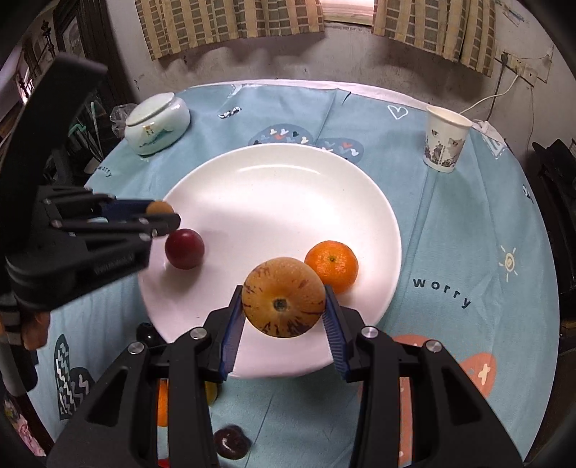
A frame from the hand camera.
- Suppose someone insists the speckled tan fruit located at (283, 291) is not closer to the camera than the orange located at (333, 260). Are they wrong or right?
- Wrong
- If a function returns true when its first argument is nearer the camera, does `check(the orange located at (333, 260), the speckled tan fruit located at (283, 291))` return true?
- No
